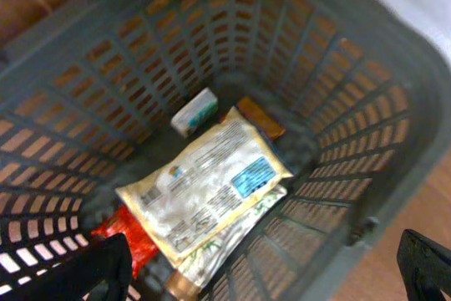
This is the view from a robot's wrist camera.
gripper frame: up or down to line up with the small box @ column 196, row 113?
down

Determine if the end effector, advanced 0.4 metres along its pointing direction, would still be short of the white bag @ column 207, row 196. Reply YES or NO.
NO.

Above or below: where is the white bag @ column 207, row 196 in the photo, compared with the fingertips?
Above.

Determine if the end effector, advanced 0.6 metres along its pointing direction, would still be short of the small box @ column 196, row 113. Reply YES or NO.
NO.

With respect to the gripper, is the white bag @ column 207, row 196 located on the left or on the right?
left

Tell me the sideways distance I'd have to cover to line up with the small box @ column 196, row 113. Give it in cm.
10.4 to the left

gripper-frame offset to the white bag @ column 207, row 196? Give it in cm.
8.2 to the left, 15.0 down, 23.8 forward

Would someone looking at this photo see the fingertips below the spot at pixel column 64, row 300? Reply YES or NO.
NO.

